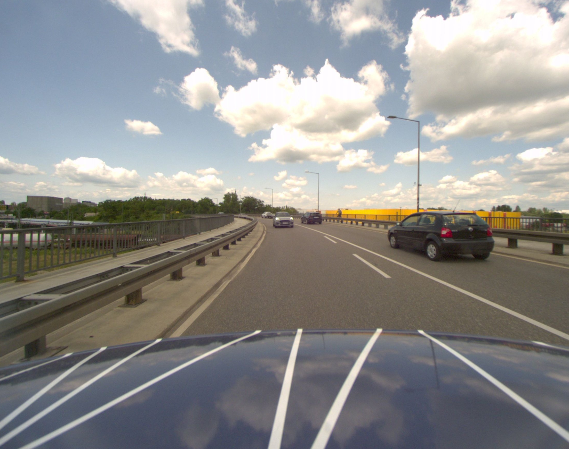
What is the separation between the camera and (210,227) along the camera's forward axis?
1656 centimetres

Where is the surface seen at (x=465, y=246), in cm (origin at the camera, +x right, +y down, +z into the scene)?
(422, 52, 522)

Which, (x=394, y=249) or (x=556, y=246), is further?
(x=394, y=249)

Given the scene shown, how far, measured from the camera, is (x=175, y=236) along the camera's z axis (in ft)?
36.1

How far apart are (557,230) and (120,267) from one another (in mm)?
14984

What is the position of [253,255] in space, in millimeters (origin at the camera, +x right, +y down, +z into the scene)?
(-1167, 1192, 9260)

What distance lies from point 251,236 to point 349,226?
419 inches

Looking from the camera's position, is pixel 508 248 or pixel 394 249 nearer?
pixel 508 248

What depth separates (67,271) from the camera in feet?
19.2

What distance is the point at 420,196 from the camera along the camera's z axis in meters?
17.5

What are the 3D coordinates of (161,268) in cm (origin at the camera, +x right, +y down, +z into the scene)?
(-246, 89, 499)

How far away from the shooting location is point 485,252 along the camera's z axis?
4998 mm

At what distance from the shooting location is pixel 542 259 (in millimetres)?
6467

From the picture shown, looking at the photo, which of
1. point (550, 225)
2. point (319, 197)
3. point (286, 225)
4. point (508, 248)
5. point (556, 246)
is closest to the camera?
point (508, 248)

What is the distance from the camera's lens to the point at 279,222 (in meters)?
22.0

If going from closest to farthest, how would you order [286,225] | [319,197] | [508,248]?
[508,248], [286,225], [319,197]

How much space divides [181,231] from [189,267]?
7.19 m

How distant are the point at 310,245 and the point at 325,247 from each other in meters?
0.95

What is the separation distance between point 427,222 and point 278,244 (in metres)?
7.03

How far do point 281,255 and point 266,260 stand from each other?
3.54ft

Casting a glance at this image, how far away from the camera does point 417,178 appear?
17.5 m

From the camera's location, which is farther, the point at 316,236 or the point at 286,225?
the point at 286,225

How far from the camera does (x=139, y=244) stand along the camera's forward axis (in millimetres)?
8420
